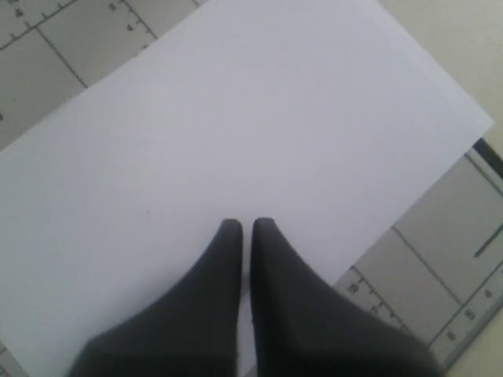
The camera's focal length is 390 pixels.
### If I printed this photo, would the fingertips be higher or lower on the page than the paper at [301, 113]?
lower

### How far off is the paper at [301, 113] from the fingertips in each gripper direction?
1.9 cm to the right; 3.9 cm up; 5.3 cm forward

